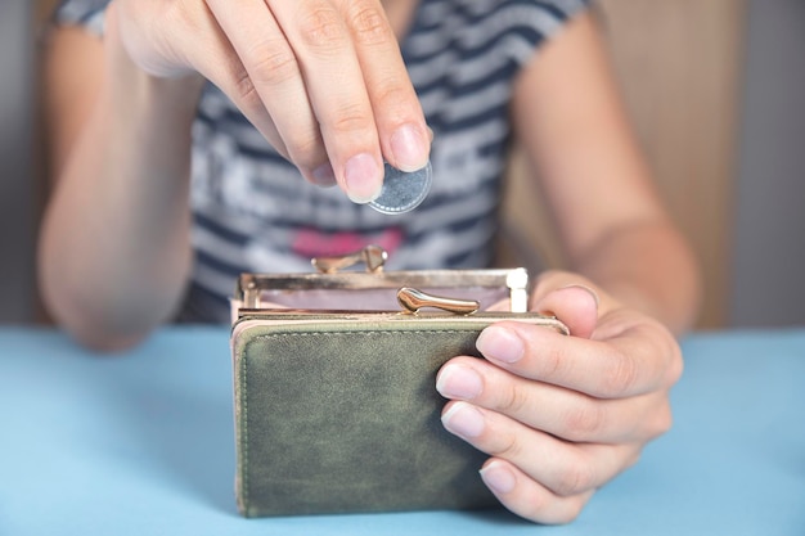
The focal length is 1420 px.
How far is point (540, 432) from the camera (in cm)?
47.6
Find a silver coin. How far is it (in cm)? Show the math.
Pixel: (403, 190)
Endpoints: (372, 207), (432, 171)
Size in pixels = √((432 − 372)² + (207 − 171)²) = 70 px
Physical size ≈ 2.3 cm
Depth = focal length × physical size ÷ size in pixels = 1420 × 2.3 ÷ 70 = 46.7 cm
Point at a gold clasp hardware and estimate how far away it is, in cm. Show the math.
Pixel: (434, 301)
Endpoints: (397, 297), (480, 306)
Size in pixels = √((480 − 397)² + (306 − 297)²) = 83 px
Physical size ≈ 2.7 cm
Depth = focal length × physical size ÷ size in pixels = 1420 × 2.7 ÷ 83 = 46.2 cm
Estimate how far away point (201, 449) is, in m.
0.55
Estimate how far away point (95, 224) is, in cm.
68.4
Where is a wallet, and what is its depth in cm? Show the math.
Pixel: (358, 386)
Endpoints: (237, 501), (522, 270)
Size in pixels = √((522 − 237)² + (501 − 270)²) = 367 px
Physical size ≈ 11.9 cm
Depth = focal length × physical size ÷ size in pixels = 1420 × 11.9 ÷ 367 = 46.0 cm
